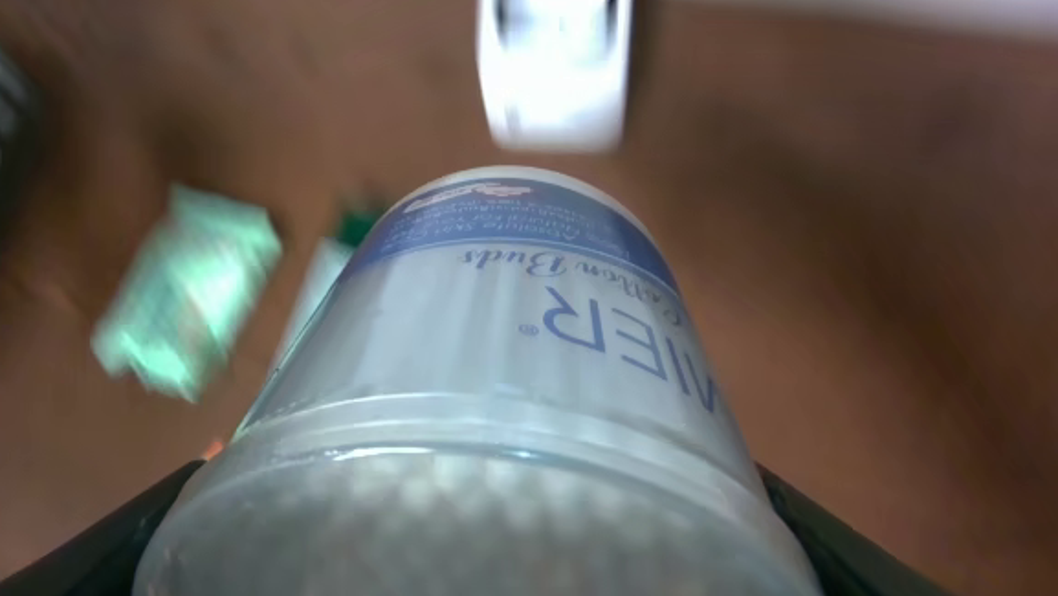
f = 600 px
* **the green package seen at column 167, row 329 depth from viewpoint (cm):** 39.1
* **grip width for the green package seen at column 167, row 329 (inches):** 3.1
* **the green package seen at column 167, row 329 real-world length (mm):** 135
